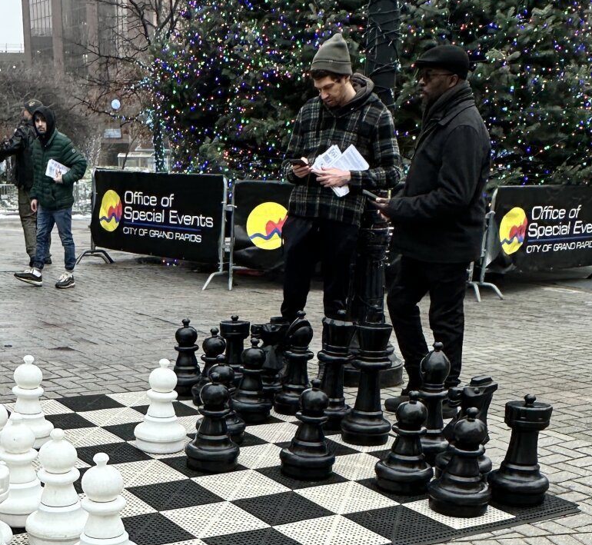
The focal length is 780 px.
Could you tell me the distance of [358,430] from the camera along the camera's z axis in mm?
3898

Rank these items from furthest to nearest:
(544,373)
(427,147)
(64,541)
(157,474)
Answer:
(544,373) > (427,147) > (157,474) > (64,541)

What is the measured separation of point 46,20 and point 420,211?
82.3 metres

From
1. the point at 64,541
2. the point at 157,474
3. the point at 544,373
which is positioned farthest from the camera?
the point at 544,373

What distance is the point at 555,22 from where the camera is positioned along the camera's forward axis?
31.8 ft

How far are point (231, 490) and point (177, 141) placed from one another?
8873 mm

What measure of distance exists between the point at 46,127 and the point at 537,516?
7236 millimetres

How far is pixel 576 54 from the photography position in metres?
9.73

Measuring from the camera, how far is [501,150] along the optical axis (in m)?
9.75

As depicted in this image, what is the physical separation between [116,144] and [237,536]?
189ft

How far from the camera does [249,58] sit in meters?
9.58

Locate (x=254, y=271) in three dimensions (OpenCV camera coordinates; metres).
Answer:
(-0.57, -0.01, 10.53)

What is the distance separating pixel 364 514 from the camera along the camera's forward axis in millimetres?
3157

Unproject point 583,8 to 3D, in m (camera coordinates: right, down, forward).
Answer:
(3.69, -3.39, 10.28)

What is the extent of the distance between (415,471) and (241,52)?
24.2 ft

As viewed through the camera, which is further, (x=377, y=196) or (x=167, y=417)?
(x=377, y=196)

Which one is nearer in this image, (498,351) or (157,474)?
(157,474)

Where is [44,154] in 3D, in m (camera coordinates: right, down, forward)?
(-2.86, -1.34, 8.80)

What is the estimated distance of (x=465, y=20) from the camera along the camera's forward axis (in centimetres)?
931

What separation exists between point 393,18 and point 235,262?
4792mm

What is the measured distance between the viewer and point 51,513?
268 cm

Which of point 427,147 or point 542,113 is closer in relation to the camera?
point 427,147

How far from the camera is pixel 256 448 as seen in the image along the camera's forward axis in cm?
383
